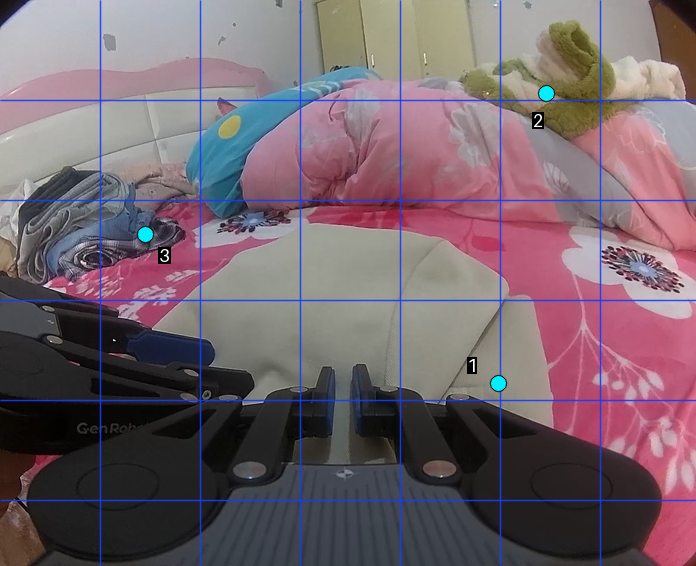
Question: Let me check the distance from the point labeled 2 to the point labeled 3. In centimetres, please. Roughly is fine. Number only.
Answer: 73

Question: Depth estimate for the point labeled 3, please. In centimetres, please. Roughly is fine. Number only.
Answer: 54

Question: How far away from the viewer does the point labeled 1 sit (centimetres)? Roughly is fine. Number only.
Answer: 14

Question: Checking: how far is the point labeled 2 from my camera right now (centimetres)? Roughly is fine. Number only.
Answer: 33

